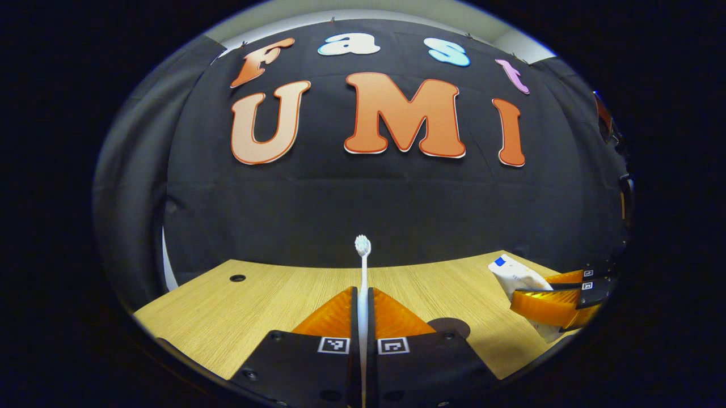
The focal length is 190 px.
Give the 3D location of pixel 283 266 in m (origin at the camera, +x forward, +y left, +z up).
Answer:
(0.571, 0.278, -0.236)

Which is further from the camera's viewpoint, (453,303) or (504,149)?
(504,149)

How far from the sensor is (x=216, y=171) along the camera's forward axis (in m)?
0.498

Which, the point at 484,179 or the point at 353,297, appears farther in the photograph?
the point at 484,179

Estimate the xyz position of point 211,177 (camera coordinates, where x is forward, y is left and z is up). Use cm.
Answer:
(49.9, 56.6, 13.0)

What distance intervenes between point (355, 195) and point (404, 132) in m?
0.259

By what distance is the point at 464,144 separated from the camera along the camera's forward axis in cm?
50.6

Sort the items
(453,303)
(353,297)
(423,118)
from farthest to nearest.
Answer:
(423,118) > (453,303) > (353,297)

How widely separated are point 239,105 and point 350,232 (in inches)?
26.32

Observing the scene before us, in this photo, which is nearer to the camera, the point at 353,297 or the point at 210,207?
the point at 353,297

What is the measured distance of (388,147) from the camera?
0.500m

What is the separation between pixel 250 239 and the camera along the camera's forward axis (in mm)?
551

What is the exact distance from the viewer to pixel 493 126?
493 mm

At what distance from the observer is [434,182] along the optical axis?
1.742ft

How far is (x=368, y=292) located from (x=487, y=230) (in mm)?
657

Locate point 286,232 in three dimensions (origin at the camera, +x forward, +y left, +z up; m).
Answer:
(0.548, 0.247, -0.090)

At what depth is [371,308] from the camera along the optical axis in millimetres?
100

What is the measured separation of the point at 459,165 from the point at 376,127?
301 mm

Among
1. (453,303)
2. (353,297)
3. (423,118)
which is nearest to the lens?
(353,297)

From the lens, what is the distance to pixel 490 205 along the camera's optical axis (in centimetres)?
55.0

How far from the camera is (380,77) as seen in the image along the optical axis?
444 millimetres

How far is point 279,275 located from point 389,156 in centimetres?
54.3

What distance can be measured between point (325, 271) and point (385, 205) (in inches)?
12.18
